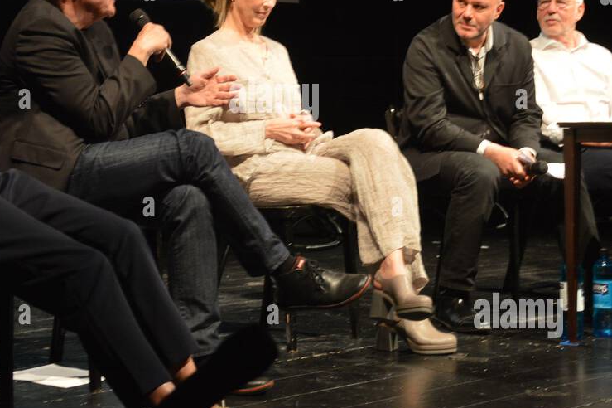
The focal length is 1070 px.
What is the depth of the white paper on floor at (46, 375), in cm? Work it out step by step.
Endpoints: (14, 371), (89, 383)
Physical span ≈ 17.9 cm
Span in pixels = √((89 - 14)² + (383 - 371)²) = 76 px
Depth = focal length × physical span / span in pixels = 1070 × 17.9 / 76 = 252.0 cm
